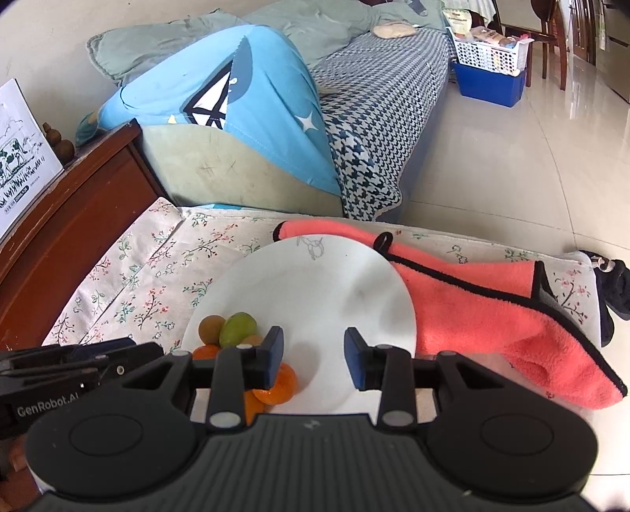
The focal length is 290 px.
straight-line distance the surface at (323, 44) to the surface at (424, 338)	46.1 inches.
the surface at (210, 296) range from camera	11.1 inches.
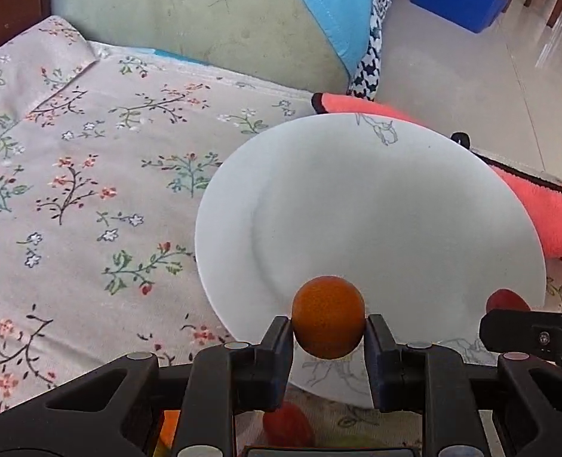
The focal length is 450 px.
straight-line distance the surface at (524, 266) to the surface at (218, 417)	9.1 inches.
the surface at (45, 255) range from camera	9.0 inches.
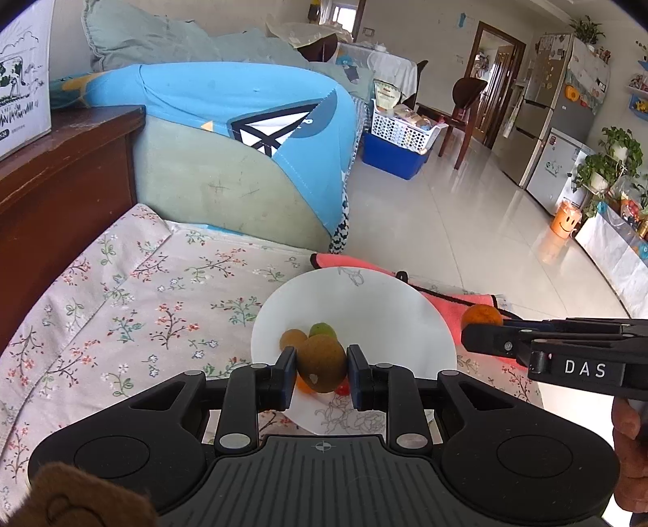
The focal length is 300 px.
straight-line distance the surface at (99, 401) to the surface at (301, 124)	14.5 inches.
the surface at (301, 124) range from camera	13.0 inches.
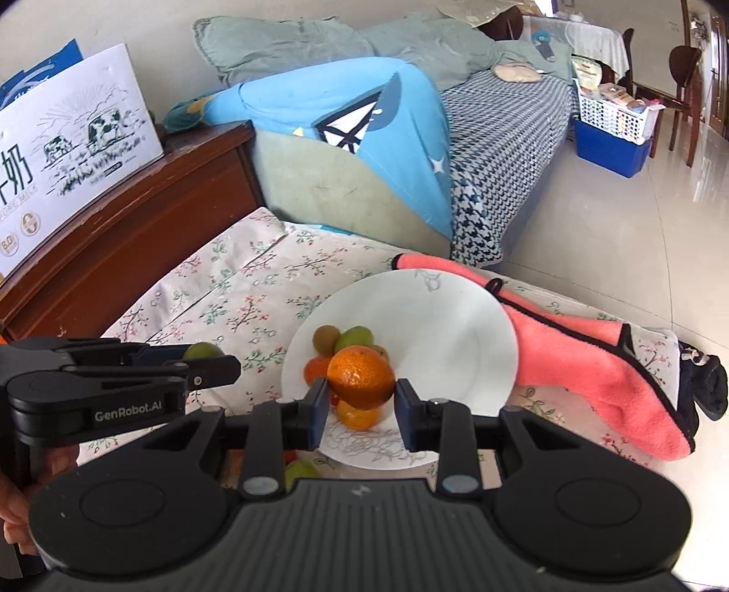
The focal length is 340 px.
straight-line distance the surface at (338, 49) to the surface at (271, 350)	36.3 inches.
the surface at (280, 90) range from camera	15.2 inches.
